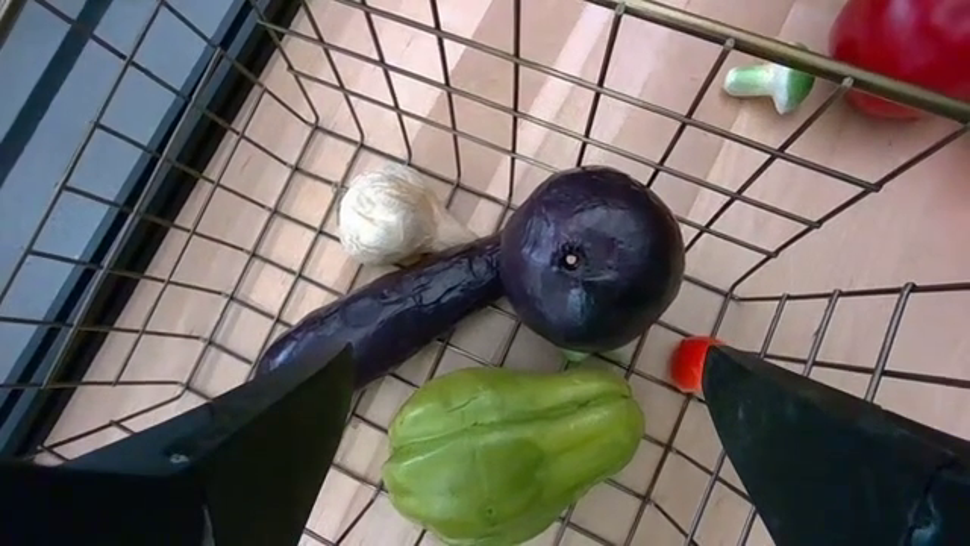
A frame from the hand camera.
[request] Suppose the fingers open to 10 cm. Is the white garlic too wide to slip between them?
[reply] No
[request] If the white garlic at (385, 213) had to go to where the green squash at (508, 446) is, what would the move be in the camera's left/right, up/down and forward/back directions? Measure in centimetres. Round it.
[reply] 5 cm right / 9 cm down / 3 cm back
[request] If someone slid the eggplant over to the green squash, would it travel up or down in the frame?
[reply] Down
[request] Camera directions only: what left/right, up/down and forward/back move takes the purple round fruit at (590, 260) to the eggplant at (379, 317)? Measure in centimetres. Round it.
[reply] 8 cm left / 2 cm down / 4 cm forward
